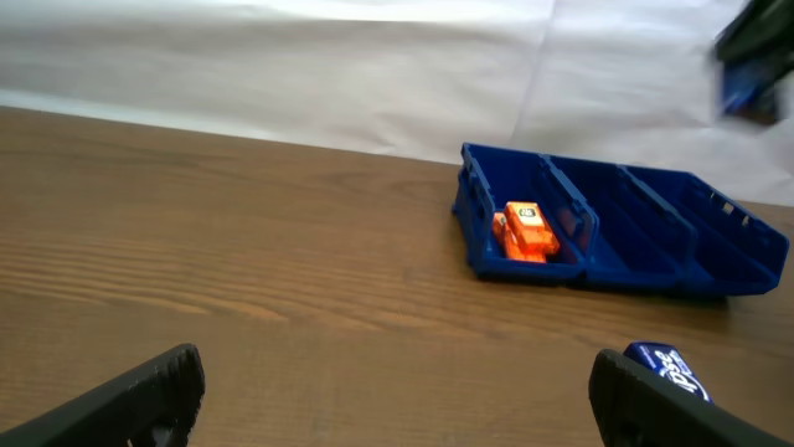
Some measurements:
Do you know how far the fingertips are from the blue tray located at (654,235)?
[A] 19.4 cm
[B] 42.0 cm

[B] 42.0 cm

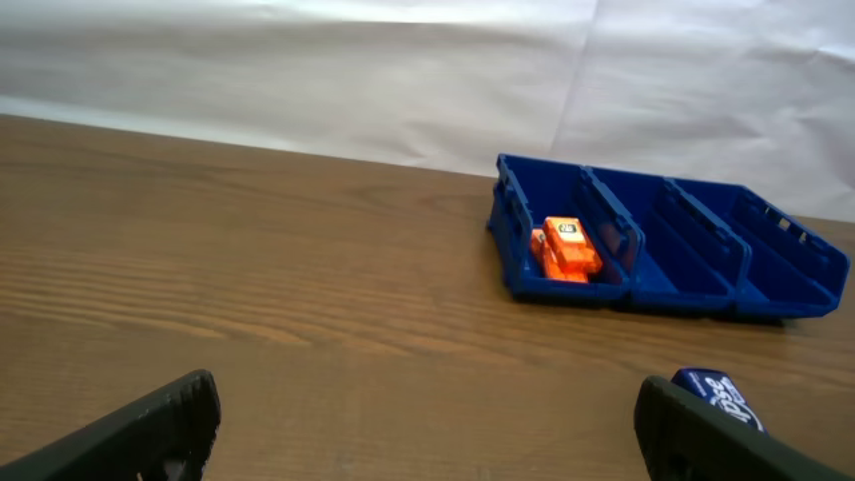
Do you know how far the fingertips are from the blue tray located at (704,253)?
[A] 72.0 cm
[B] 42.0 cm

[B] 42.0 cm

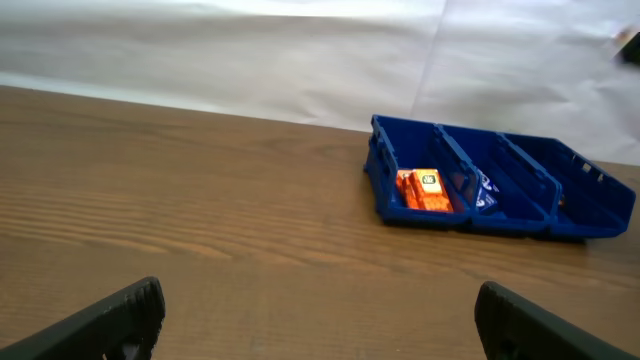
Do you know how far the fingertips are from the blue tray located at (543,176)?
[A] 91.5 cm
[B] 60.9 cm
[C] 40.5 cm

[C] 40.5 cm

